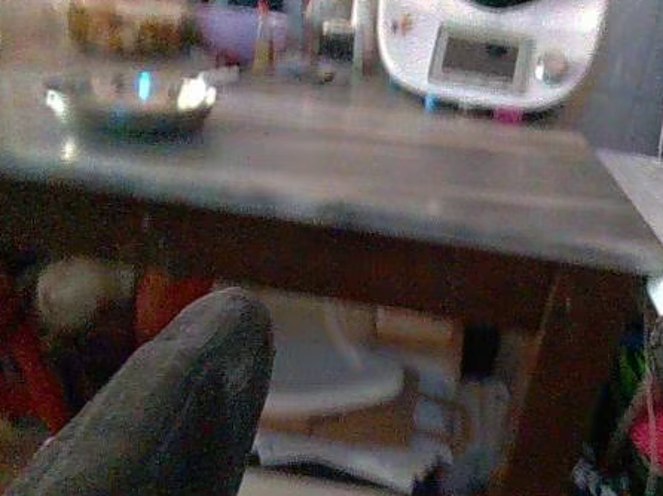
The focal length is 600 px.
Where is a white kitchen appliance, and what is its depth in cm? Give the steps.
Pixel: (518, 57)
Edge pixels: (378, 26), (602, 26)
Size in pixels = 602 - 378 = 224 px
True size ≈ 27.8 cm
Distance from the camera = focal length · true size / size in pixels = 600 · 27.8 / 224 = 74.5 cm
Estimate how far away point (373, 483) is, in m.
0.813
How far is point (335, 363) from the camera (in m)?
0.908
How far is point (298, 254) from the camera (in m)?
0.441
